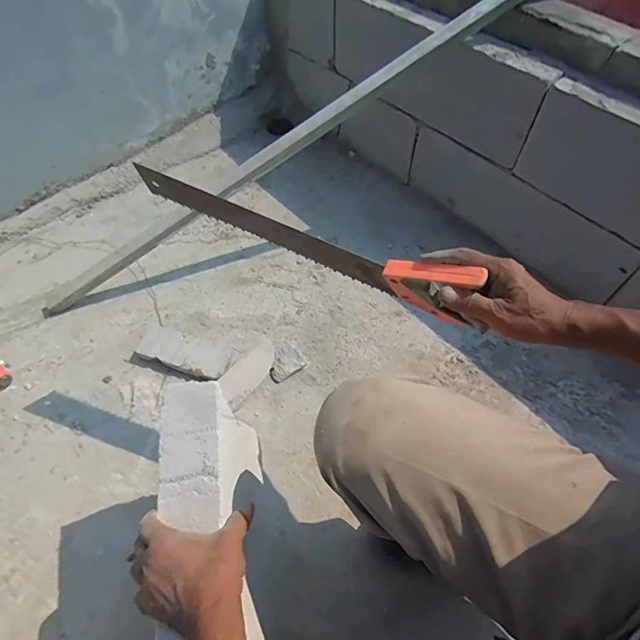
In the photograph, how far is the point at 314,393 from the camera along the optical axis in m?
0.89

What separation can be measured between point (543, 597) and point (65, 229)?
1242mm

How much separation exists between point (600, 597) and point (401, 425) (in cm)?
21.9

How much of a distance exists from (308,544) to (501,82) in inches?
37.68

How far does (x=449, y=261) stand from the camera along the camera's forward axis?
0.46 metres

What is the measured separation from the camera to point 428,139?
1081mm

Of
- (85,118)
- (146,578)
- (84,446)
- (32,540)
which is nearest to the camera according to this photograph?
(146,578)

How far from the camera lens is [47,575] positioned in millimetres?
702

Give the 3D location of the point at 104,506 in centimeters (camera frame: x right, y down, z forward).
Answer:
(-38.3, 33.1, 75.5)

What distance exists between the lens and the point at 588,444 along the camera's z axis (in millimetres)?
823

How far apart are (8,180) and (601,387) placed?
1456mm

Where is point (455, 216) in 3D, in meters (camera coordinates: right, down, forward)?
(0.361, -0.277, 1.137)

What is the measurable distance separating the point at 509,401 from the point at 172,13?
4.062 feet

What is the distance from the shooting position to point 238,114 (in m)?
1.37

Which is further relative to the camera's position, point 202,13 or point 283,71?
point 283,71

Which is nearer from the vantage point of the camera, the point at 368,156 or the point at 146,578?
the point at 146,578

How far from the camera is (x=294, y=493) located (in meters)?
0.78

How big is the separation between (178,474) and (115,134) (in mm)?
1058

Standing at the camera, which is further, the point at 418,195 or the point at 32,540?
the point at 418,195

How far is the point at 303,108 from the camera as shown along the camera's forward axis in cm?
138.2

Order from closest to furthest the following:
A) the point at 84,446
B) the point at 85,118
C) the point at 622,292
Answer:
the point at 84,446
the point at 622,292
the point at 85,118

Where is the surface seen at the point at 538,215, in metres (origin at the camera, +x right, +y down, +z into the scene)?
(0.491, -0.234, 0.956)

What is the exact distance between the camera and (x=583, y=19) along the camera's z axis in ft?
2.60
